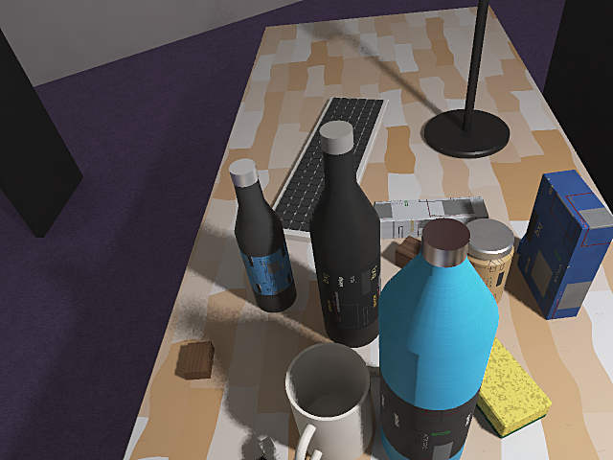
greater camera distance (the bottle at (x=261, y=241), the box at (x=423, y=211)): box
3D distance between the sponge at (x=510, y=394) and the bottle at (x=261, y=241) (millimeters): 321
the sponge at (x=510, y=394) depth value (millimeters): 505
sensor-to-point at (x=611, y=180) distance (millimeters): 1124
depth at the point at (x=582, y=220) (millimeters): 495
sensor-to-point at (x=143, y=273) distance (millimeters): 1806
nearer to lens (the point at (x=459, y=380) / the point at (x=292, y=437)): point at (x=459, y=380)
